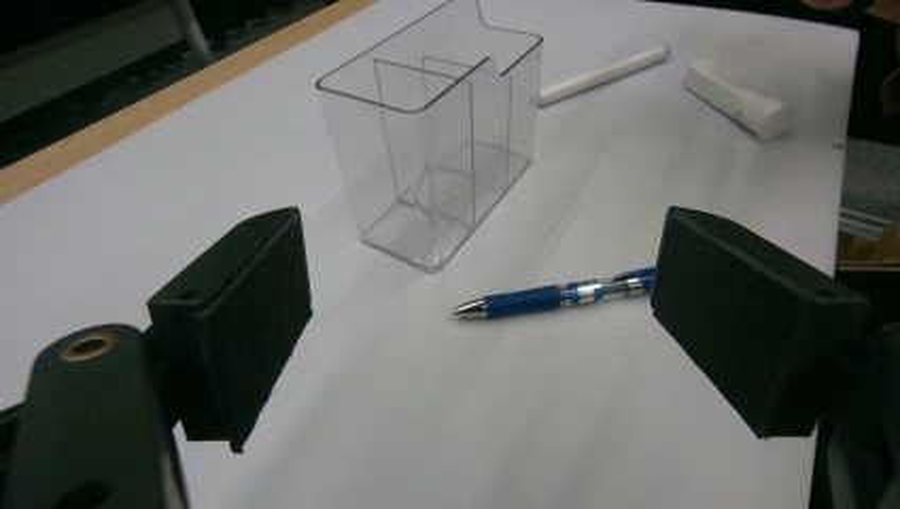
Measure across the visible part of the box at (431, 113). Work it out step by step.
Physical size ≈ 14.5 cm
Edge pixels: (350, 209), (506, 27)
Apparent size = sqrt((506 - 350)^2 + (209 - 27)^2) = 240 px
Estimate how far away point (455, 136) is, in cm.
22.0
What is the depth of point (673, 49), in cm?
43.3
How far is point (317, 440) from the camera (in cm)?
19.9
